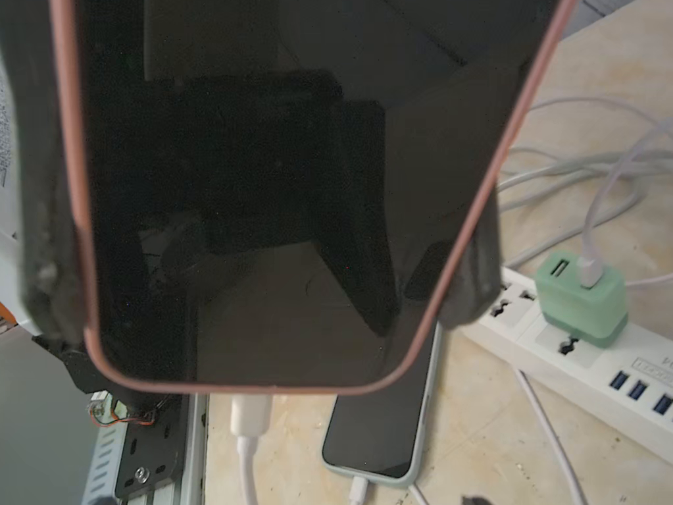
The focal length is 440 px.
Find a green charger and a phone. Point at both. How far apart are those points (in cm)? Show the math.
Green charger: at (587, 311), depth ≈ 24.4 cm
Phone: at (372, 446), depth ≈ 31.1 cm
Gap in the image plane ≈ 14.4 cm
Depth gap = 31.1 - 24.4 = 6.7 cm
Total distance = √(gap in the image plane² + depth gap²) = √(14.4² + 6.7²) = 15.9 cm
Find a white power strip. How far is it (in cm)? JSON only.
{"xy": [639, 382], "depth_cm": 24.1}
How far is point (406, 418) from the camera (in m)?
0.312
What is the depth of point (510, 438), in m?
0.282
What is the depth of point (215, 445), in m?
0.391
